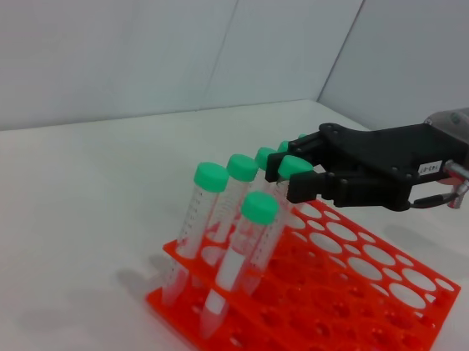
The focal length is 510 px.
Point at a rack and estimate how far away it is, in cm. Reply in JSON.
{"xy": [352, 311], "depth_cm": 36.1}
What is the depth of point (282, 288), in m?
0.357
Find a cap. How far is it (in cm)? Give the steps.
Location: (295, 166)
Edge pixels: (278, 171), (305, 161)
Apparent size = sqrt((305 - 278)^2 + (171 - 161)^2) = 29 px
Physical size: about 1.9 cm
Distance from the camera = focal length * physical size / apparent size = 510 * 1.9 / 29 = 33.4 cm
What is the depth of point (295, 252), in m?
0.407
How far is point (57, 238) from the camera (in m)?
0.404
